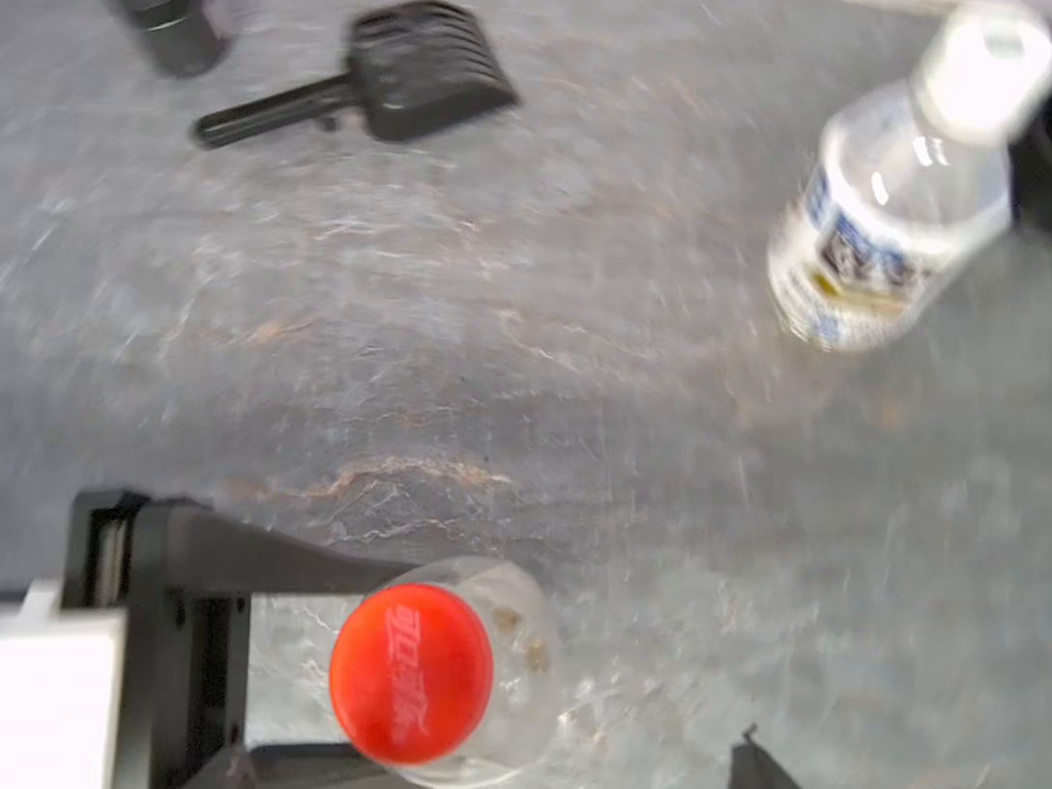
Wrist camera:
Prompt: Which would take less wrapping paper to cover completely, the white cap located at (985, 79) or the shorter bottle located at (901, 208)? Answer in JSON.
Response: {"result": "the white cap"}

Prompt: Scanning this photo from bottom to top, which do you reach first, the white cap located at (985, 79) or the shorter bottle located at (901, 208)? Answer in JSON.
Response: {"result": "the shorter bottle"}

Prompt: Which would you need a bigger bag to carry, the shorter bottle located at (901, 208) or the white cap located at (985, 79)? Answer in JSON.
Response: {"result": "the shorter bottle"}

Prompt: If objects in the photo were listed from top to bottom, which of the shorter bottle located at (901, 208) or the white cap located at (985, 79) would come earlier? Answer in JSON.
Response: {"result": "the white cap"}

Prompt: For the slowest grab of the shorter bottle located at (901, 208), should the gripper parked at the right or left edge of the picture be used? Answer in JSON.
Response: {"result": "left"}

